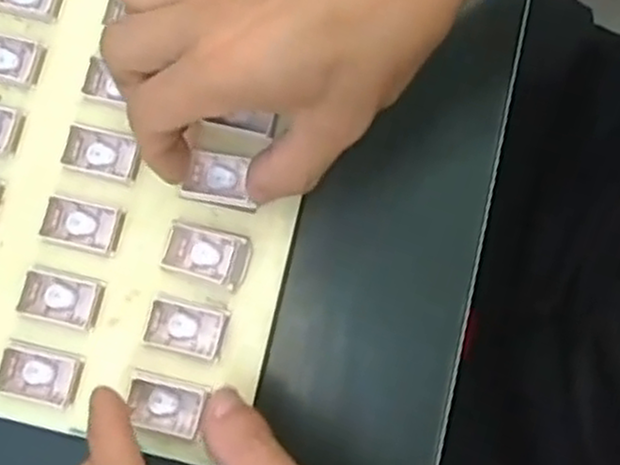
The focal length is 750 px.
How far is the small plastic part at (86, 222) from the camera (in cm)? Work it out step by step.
Edges: (45, 213), (119, 234)
Real size ~ 3.3 cm
Apparent size = sqrt((119 - 45)**2 + (234 - 213)**2) = 77 px
Distance = focal length * real size / apparent size = 750 * 3.3 / 77 = 32.1 cm
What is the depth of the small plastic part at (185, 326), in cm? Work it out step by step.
Edges: (149, 318), (223, 338)
Real size ~ 3.2 cm
Apparent size = sqrt((223 - 149)**2 + (338 - 318)**2) = 77 px
Distance = focal length * real size / apparent size = 750 * 3.2 / 77 = 31.2 cm
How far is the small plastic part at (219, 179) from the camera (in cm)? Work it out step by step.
Edges: (181, 192), (255, 204)
Real size ~ 3.2 cm
Apparent size = sqrt((255 - 181)**2 + (204 - 192)**2) = 75 px
Distance = focal length * real size / apparent size = 750 * 3.2 / 75 = 32.0 cm
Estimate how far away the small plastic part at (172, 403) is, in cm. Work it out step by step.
Edges: (127, 398), (201, 415)
Real size ~ 3.2 cm
Apparent size = sqrt((201 - 127)**2 + (415 - 398)**2) = 76 px
Distance = focal length * real size / apparent size = 750 * 3.2 / 76 = 31.6 cm
